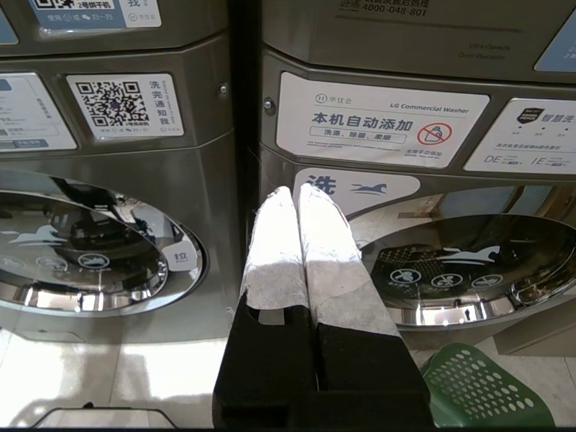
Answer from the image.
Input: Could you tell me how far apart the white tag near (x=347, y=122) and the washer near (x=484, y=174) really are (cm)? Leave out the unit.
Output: 18.0
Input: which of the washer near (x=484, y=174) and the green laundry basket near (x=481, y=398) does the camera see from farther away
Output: green laundry basket
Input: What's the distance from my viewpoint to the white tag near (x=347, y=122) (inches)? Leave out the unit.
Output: 15.7
